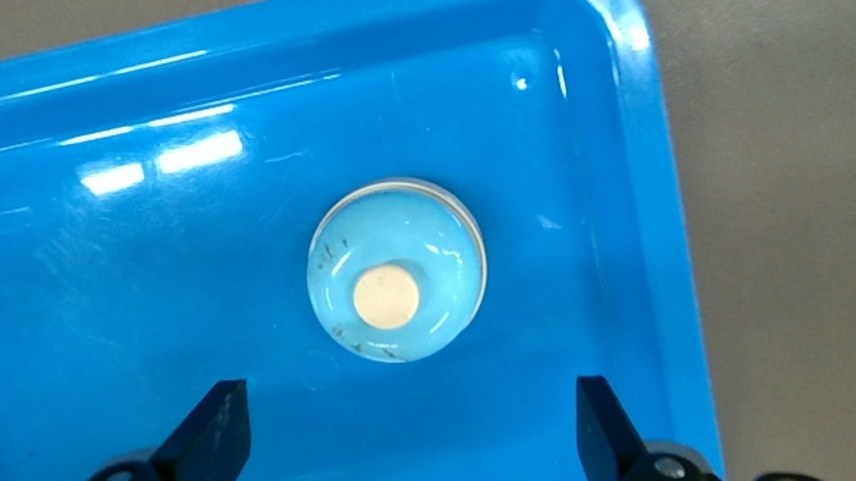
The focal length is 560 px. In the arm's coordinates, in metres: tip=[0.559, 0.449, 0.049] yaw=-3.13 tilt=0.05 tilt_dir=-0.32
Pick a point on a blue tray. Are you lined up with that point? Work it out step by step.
Blue tray: at (167, 162)
Going straight down, the gripper lands at: (418, 361)
Error right in the picture ≈ -0.097 m
Error up in the picture ≈ 0.064 m
Picture right, in the arm's axes = (cos(yaw), sin(yaw)) = (cos(-3.13), sin(-3.13)) = (-1.000, -0.012)
Picture up, in the arm's axes = (-sin(yaw), cos(yaw)) = (0.012, -1.000)
Move = error right × picture right + error up × picture up = -0.097 × (-1.000, -0.012) + 0.064 × (0.012, -1.000) = (0.098, -0.063) m
Target = tip + move = (0.559, 0.449) + (0.098, -0.063) = (0.657, 0.386) m
Length of the move = √(0.098² + (-0.063)²) = 0.117 m
Lined up (within 0.02 m)? 0.117 ≥ 0.02, so no
